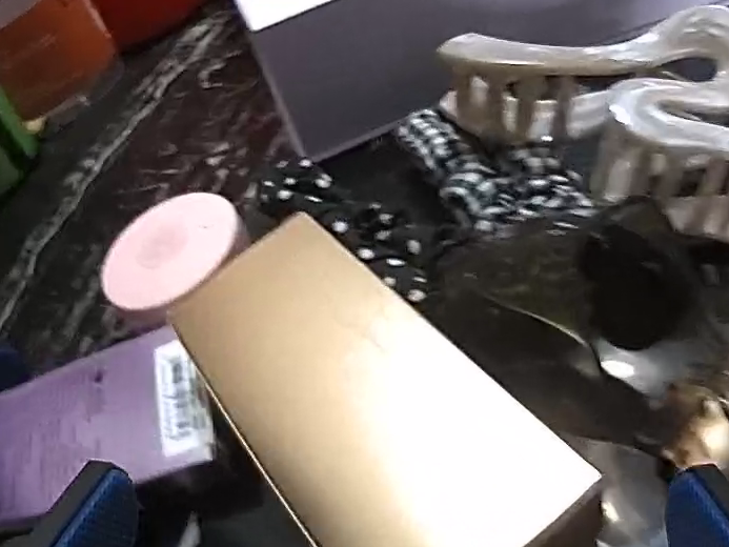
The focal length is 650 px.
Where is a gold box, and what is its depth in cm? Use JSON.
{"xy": [428, 490], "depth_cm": 10.5}
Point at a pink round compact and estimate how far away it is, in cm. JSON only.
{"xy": [178, 244], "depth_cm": 19.5}
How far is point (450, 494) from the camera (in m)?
0.103
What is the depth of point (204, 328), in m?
0.145
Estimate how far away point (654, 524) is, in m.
0.126
